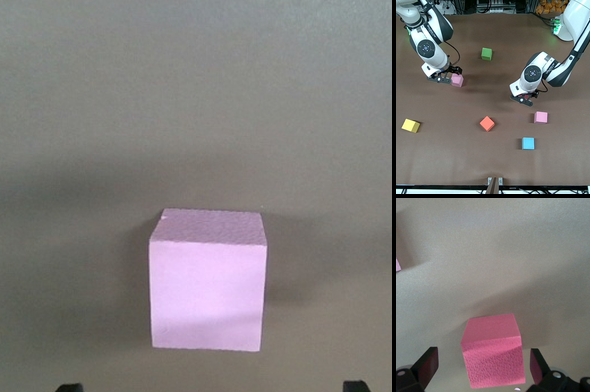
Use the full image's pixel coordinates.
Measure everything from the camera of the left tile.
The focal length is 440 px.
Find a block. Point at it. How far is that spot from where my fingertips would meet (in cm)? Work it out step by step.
Where the fingertips would meet: pixel (215, 388), depth ~ 16.4 cm
Block: pixel (209, 279), depth ~ 21.3 cm
Forward = object depth - fingertip depth = 21.3 - 16.4 = 4.9 cm
Right of the fingertips ~ -0.6 cm
Down from the fingertips ~ -3.5 cm
Total distance = sqrt(forward**2 + right**2 + down**2) = sqrt(4.9**2 + (-0.6)**2 + (-3.5)**2) = 6.1 cm
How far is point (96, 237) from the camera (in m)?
0.273
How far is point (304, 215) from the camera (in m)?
0.272
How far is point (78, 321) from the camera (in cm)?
29.1
